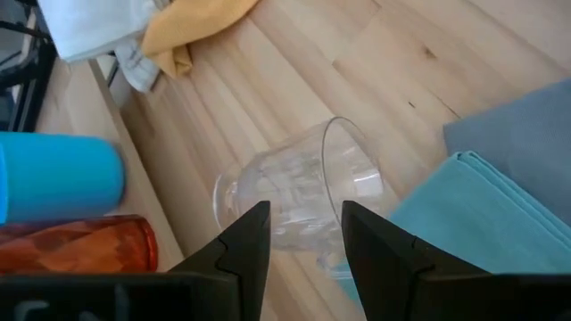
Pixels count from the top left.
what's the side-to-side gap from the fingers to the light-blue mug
It's 19.6 cm to the left.

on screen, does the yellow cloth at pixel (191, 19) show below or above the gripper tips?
The yellow cloth at pixel (191, 19) appears above the gripper tips in the photo.

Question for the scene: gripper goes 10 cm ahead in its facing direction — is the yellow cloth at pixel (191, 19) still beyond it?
yes

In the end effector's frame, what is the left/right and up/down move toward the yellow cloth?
8.9 cm to the left and 8.3 cm up in the gripper's frame.

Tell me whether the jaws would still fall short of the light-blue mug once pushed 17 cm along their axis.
no

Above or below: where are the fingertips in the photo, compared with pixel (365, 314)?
The fingertips appear above pixel (365, 314) in the photo.

